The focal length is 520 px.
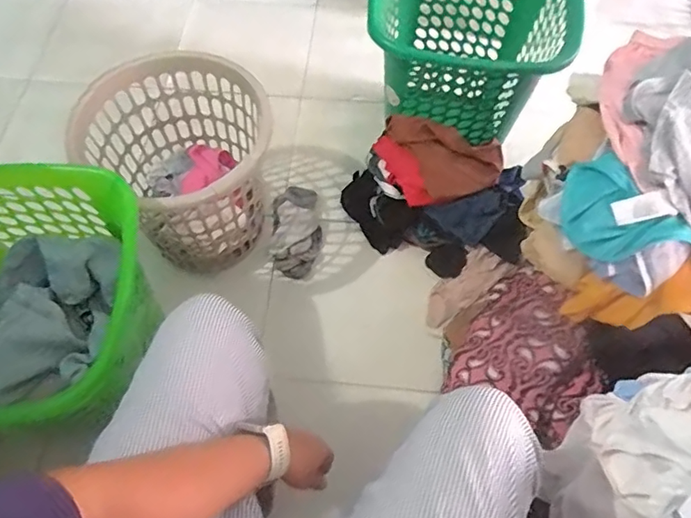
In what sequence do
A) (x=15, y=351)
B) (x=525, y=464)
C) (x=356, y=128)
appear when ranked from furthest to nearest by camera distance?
(x=356, y=128), (x=15, y=351), (x=525, y=464)

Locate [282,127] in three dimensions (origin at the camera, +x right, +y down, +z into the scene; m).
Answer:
(-0.169, -0.353, 1.399)

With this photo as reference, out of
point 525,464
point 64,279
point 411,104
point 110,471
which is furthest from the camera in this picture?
point 411,104

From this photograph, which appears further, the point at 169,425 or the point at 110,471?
the point at 169,425

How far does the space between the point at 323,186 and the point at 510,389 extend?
66.1 centimetres

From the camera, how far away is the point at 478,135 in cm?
114.0

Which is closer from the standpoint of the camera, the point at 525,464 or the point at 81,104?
the point at 525,464

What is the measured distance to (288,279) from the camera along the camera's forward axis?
1206 mm

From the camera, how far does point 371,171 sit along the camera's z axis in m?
1.22

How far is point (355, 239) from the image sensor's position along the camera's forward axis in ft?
4.10

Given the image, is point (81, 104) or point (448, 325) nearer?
point (81, 104)

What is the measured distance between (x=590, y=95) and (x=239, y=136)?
72.4 centimetres

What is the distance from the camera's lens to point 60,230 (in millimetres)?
924

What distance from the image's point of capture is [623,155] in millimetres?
695

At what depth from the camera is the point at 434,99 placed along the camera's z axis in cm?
109.6

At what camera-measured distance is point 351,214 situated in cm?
122.5

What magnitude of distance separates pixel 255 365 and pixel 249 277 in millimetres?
518

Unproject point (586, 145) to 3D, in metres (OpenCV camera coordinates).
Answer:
(0.351, -0.166, 0.781)

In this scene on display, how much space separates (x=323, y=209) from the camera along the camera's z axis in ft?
4.24

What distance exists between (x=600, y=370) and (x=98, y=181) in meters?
0.90

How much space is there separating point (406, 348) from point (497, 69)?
0.60 metres

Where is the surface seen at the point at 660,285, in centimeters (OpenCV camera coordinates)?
(42.2, 3.6, 71.8)

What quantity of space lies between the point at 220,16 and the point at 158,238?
2.668 feet
